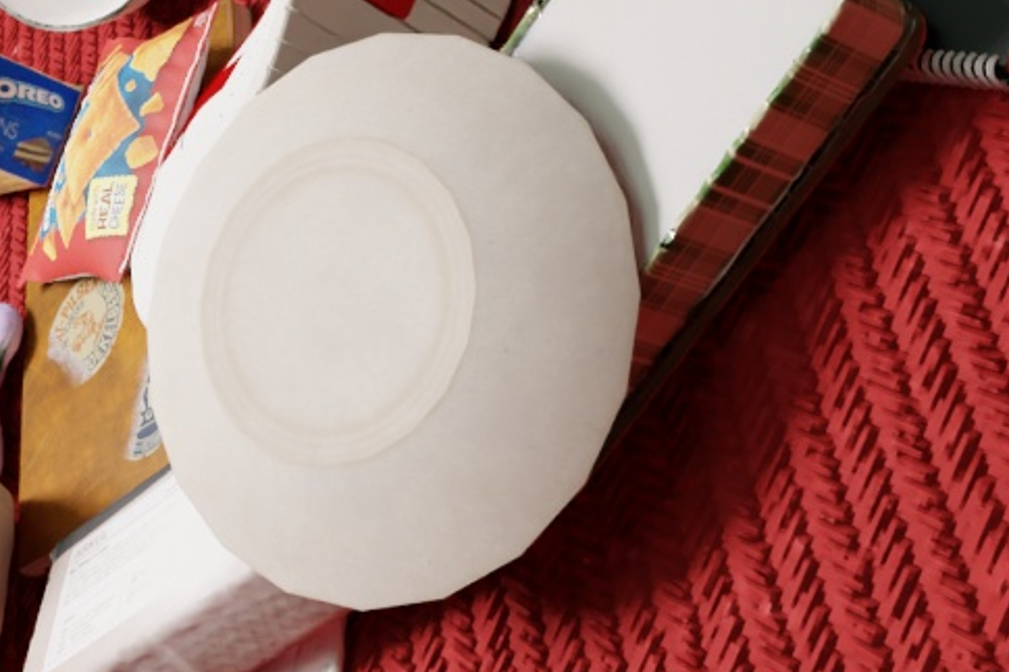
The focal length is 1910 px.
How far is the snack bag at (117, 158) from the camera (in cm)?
87.1
